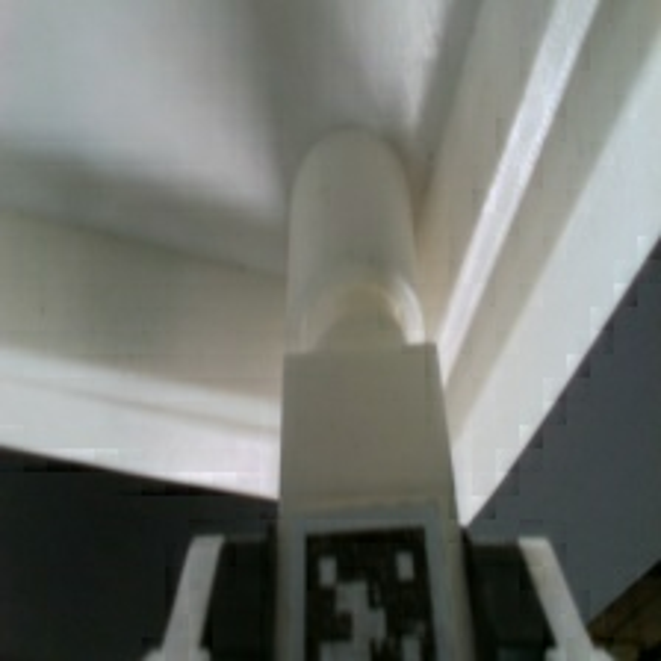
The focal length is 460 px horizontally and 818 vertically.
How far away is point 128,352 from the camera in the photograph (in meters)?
0.118

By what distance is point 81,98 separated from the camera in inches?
4.40

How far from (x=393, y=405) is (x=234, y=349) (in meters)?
0.060

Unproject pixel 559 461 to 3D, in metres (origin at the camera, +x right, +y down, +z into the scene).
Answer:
(0.095, 0.032, 0.198)

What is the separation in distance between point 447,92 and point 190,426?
8.3 centimetres

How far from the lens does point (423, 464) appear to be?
0.076m

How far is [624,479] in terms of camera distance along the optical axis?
20.5 cm

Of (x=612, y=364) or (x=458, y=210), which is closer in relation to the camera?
(x=458, y=210)

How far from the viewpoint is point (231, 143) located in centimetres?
11.8

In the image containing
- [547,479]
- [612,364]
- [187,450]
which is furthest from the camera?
[547,479]

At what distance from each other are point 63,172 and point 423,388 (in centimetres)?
9.9

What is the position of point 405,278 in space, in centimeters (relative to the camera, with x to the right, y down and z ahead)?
(1.3, -0.5, 8.9)

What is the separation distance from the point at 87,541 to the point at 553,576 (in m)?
0.214

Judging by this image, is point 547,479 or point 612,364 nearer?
point 612,364

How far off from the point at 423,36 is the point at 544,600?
0.233 feet

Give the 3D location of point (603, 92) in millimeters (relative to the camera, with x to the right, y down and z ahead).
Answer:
(48, -24, 85)

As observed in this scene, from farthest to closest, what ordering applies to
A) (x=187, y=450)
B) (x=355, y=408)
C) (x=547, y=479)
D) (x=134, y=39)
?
(x=547, y=479) > (x=187, y=450) > (x=134, y=39) > (x=355, y=408)

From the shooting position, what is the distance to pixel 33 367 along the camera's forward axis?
11.5 cm

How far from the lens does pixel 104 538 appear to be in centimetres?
22.1

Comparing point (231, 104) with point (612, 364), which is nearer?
point (231, 104)

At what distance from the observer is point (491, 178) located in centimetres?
9.9

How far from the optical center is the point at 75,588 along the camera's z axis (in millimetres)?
247

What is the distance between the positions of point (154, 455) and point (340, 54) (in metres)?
0.081
